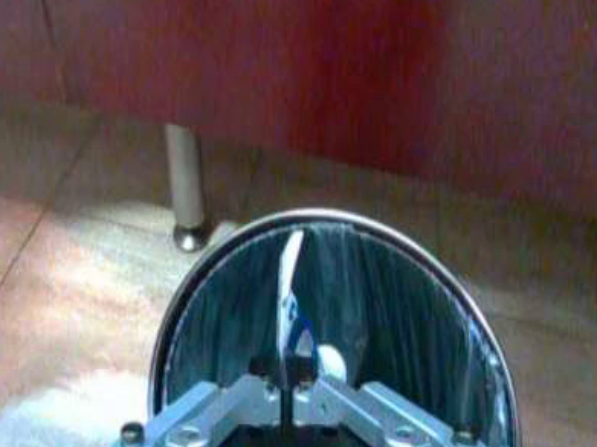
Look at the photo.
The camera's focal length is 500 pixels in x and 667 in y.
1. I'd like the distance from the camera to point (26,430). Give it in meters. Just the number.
0.650
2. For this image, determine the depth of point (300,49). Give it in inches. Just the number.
19.4
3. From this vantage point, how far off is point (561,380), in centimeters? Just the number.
70.8
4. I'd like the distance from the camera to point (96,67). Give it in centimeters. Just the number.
54.9
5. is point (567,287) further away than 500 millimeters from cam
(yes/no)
yes
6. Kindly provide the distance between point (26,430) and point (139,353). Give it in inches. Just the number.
6.6
